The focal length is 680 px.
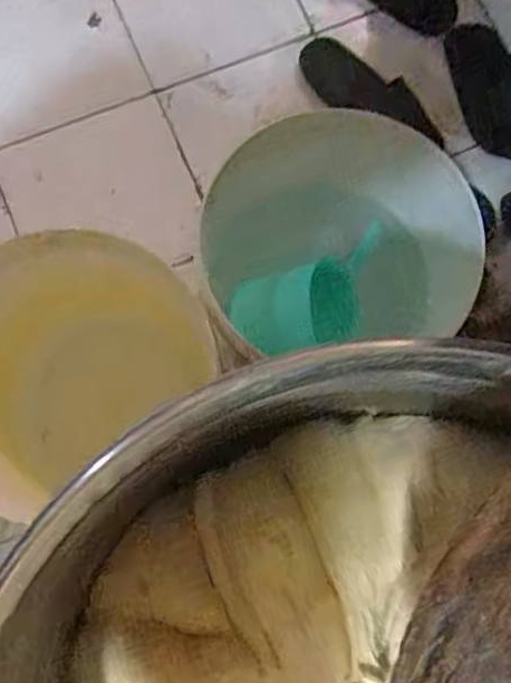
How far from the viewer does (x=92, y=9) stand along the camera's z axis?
1151 mm

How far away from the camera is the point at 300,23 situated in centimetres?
114.7

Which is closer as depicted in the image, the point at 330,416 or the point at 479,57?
the point at 330,416

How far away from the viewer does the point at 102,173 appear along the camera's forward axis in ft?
3.594

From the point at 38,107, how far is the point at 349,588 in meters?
1.003

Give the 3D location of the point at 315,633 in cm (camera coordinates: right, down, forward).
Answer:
(4.0, 19.3, 45.0)

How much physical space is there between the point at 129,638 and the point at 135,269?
427 mm

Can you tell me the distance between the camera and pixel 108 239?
757 millimetres

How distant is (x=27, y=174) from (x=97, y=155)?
0.393 ft

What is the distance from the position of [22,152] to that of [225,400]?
91.0 centimetres

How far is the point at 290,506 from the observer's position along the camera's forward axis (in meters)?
0.505

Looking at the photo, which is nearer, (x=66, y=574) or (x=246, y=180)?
(x=66, y=574)

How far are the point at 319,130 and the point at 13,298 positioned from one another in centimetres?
39.9

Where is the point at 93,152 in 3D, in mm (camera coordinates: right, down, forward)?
(-265, -308, 1109)

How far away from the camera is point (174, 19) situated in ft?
4.323

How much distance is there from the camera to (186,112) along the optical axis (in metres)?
1.155

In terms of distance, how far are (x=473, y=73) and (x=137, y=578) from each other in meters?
0.960

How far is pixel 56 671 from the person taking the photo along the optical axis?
518 mm

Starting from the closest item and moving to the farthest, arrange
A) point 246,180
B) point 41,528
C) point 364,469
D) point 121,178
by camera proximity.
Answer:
point 41,528 < point 364,469 < point 246,180 < point 121,178

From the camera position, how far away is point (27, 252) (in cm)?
73.6

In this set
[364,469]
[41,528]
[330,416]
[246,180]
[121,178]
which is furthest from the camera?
[121,178]

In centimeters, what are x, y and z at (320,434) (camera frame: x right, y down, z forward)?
(5.4, 7.7, 56.6)

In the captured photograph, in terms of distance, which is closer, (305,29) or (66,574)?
(66,574)
